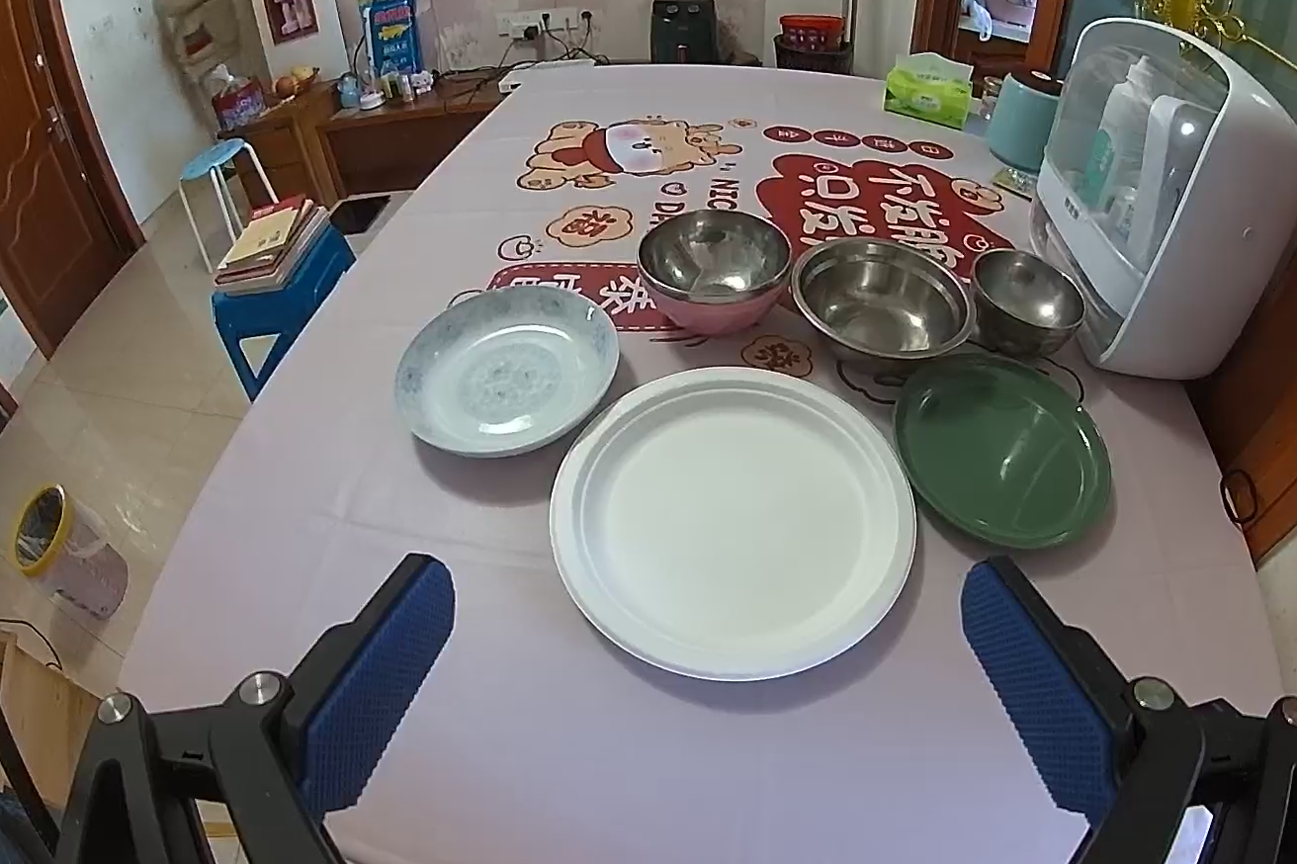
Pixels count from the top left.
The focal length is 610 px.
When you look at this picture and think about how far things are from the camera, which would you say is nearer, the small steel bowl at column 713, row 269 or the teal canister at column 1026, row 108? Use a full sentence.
In the comparison between the small steel bowl at column 713, row 269 and the teal canister at column 1026, row 108, the closer to the camera is the small steel bowl.

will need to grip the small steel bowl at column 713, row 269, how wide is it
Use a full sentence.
Width-wise, the small steel bowl at column 713, row 269 comes in at 116 mm.

